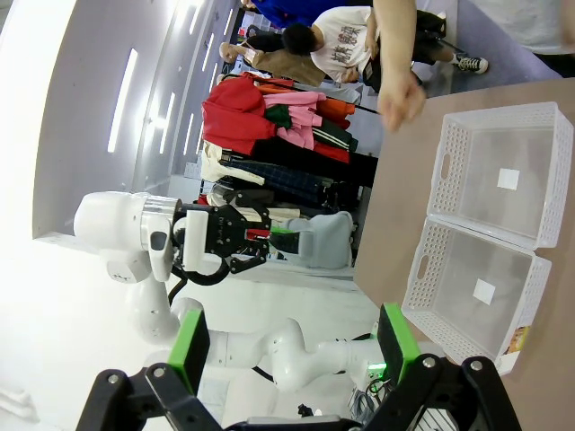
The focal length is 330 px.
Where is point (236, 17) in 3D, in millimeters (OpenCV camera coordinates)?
(-1109, -4155, 5667)

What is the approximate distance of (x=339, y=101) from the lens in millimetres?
1951

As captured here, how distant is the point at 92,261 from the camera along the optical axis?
1742 mm

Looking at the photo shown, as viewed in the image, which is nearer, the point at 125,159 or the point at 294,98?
the point at 294,98

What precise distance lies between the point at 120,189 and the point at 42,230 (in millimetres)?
1664

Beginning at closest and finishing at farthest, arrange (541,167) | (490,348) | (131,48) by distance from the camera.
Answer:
(541,167) < (490,348) < (131,48)

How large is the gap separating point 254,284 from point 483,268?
5.166 feet

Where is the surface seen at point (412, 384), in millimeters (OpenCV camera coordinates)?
(39, 53, 92)

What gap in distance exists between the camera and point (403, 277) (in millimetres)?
785

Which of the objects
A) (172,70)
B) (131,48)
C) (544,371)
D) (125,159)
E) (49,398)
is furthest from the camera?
(172,70)

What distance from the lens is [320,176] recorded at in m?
2.031

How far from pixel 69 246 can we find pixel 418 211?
1988mm

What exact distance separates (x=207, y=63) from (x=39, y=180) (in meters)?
5.190

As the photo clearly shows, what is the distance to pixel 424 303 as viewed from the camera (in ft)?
2.095

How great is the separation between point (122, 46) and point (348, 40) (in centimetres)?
207.0

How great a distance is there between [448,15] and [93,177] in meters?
3.242

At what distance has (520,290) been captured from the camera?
426mm

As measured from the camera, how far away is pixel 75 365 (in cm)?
183.0

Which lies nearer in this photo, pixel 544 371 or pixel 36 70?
pixel 544 371

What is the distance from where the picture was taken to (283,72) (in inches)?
115.01

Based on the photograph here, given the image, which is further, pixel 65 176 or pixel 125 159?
pixel 125 159

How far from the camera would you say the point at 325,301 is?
6.790 ft

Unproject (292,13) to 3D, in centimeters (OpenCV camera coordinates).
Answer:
(0.7, -143.4, 193.4)
